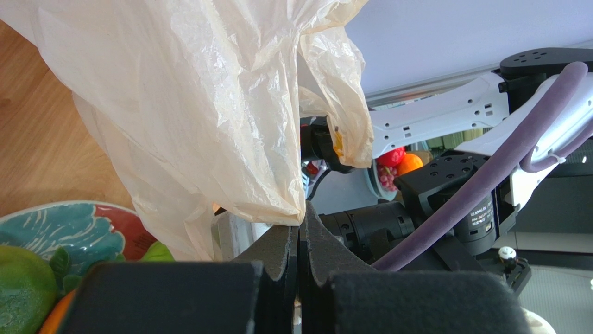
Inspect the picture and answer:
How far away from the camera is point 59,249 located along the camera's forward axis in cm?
25.1

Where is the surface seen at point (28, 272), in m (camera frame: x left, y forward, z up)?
(0.177, 0.194, -0.067)

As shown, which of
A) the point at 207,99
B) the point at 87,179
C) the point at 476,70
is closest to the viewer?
the point at 207,99

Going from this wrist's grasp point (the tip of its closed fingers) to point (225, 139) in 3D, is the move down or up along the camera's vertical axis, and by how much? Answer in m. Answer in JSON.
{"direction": "up", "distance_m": 0.029}

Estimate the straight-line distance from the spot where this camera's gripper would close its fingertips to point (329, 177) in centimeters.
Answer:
52.8

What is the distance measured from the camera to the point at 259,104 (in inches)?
4.08

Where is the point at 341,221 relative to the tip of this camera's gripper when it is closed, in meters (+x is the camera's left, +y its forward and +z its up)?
(-0.033, 0.095, -0.022)

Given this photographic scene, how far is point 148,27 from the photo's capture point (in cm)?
9.3

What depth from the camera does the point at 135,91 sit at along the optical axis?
104 mm

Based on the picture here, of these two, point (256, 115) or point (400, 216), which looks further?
point (400, 216)

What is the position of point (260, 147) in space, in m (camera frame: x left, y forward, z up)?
(0.014, 0.104, 0.008)

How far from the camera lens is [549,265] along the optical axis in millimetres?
3256

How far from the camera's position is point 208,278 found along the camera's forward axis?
0.033 metres

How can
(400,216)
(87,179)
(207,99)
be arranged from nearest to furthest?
(207,99) → (400,216) → (87,179)

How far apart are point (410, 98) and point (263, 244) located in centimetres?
78.3

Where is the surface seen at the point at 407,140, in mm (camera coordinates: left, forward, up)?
(-153, 430, 42)

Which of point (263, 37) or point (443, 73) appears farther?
point (443, 73)

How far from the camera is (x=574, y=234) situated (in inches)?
138.43

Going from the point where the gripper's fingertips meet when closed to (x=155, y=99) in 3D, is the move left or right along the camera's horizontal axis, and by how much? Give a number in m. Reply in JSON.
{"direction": "left", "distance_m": 0.049}

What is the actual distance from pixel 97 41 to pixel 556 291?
174.98 inches

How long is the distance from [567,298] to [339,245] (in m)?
4.419

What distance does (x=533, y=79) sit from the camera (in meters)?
0.348

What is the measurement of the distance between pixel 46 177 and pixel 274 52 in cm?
26.7

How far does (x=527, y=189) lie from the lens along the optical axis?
25.5 centimetres

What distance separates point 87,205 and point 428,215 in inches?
11.19

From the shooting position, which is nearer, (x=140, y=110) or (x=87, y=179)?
(x=140, y=110)

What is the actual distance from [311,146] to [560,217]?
4619 millimetres
